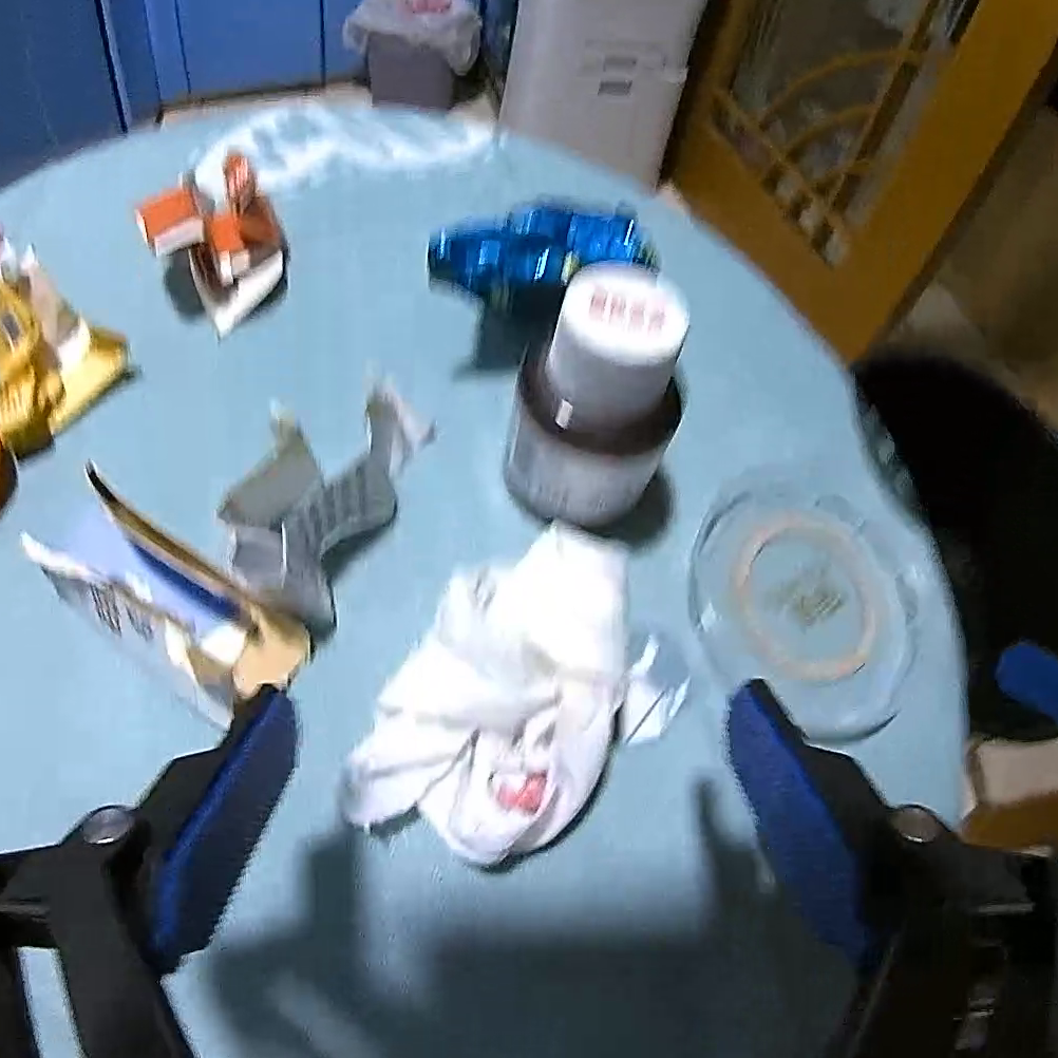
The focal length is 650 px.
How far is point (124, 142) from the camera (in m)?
0.275
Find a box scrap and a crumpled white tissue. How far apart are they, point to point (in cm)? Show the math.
Box scrap: pixel (220, 581), depth ≈ 15.2 cm
Crumpled white tissue: pixel (515, 697), depth ≈ 14.1 cm
Difference across the image ≈ 7.8 cm
Depth difference = 15.2 - 14.1 = 1.1 cm
Total distance = √(difference across the image² + depth difference²) = √(7.8² + 1.1²) = 7.9 cm
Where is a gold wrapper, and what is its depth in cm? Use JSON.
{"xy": [40, 370], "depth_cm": 18.7}
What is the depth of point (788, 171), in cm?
93.5
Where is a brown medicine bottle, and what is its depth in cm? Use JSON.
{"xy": [600, 401], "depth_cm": 14.8}
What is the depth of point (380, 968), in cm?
12.9
